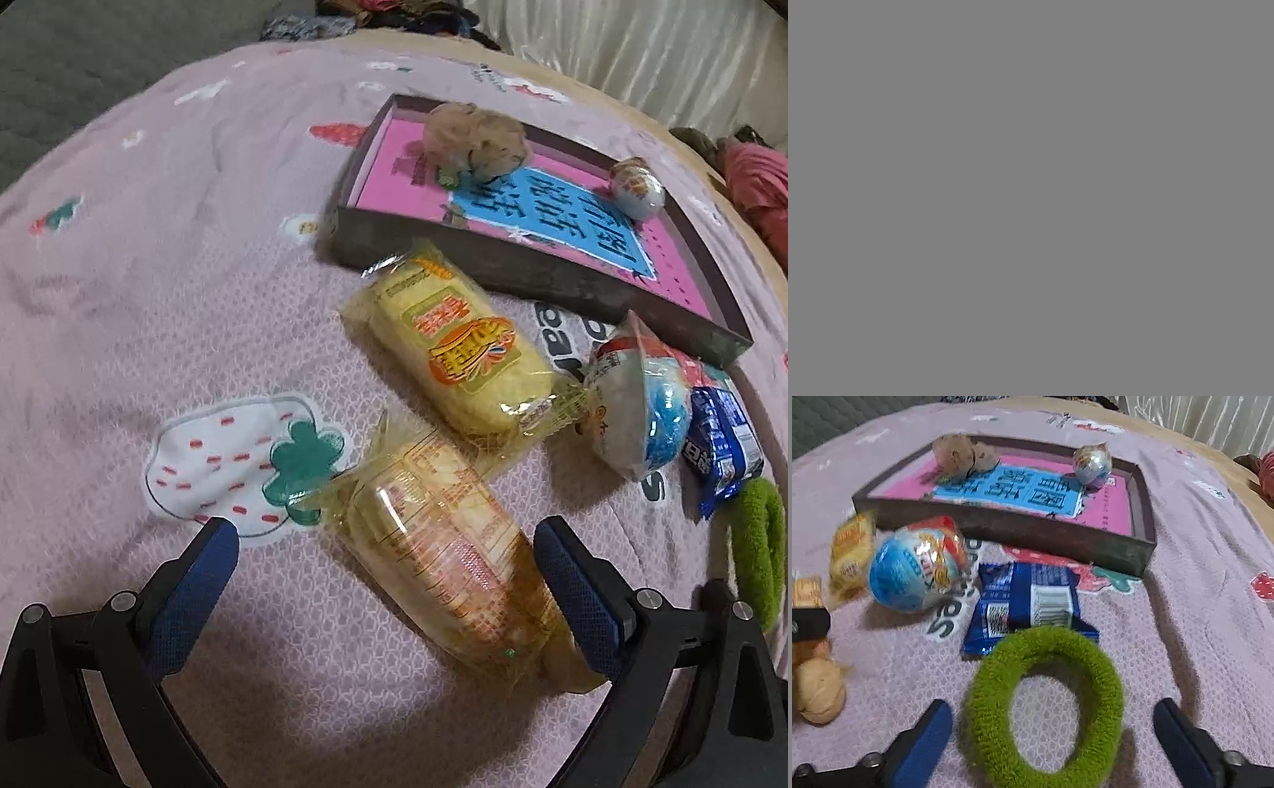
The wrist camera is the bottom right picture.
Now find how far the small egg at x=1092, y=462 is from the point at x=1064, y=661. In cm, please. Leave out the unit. 26.4
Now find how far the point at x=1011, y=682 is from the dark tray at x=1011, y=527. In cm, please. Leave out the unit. 14.8
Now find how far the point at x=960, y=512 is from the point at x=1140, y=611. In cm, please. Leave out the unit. 16.7
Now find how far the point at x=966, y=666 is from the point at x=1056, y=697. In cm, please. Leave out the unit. 5.0
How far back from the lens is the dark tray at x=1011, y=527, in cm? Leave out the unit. 22.8
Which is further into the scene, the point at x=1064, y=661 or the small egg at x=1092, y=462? small egg at x=1092, y=462
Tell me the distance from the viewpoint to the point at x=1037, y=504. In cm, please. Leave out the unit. 29.0
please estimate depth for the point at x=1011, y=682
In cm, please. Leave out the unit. 11.2
